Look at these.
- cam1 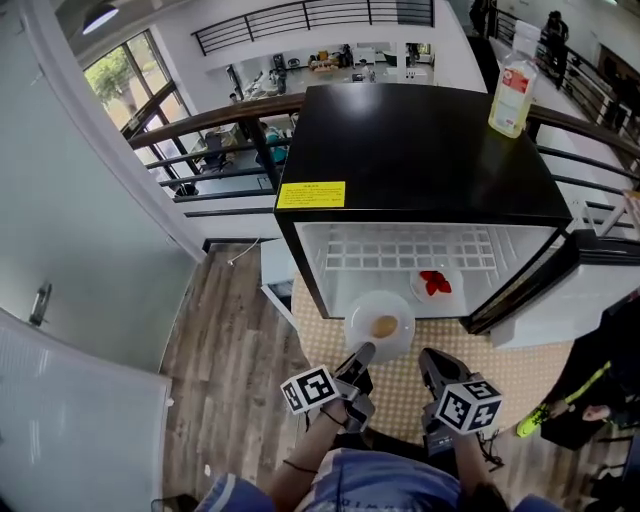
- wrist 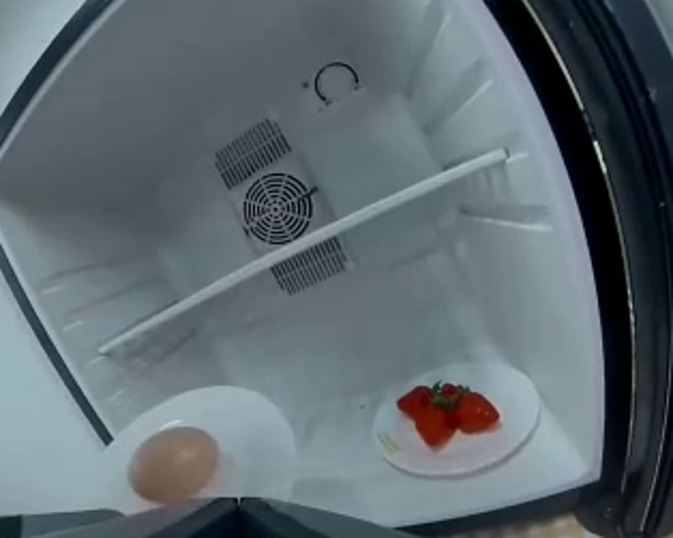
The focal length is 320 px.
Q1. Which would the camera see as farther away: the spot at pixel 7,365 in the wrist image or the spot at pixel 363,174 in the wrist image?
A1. the spot at pixel 7,365 in the wrist image

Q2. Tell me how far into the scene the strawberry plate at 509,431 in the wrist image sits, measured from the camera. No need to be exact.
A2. 9 inches

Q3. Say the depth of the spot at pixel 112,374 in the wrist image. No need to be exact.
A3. 10 inches

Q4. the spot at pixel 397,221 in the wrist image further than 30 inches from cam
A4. no

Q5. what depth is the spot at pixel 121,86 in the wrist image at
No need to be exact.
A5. 9 inches

